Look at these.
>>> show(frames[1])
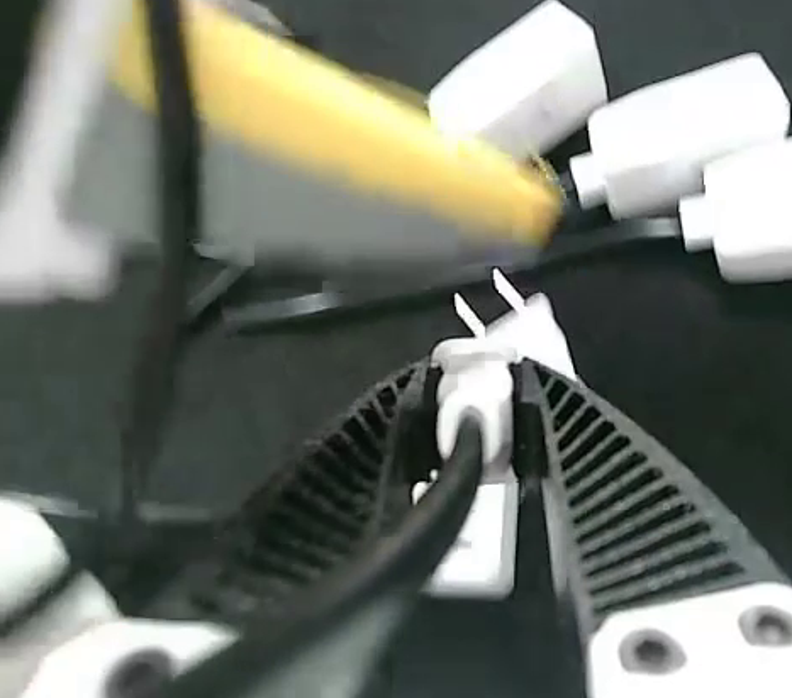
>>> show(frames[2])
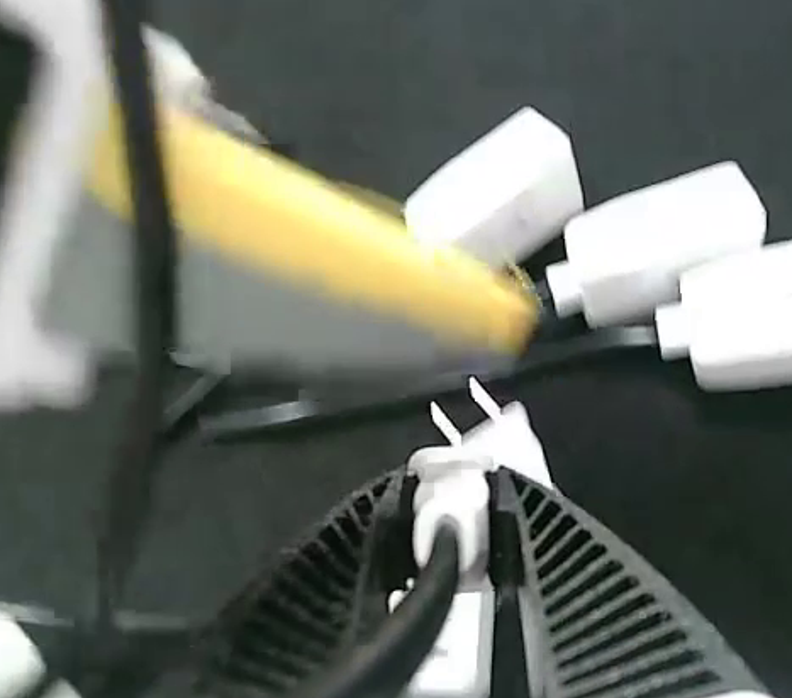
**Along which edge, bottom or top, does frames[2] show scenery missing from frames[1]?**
top

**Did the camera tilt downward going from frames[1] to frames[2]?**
no

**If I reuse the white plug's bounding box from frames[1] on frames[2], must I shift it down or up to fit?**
down

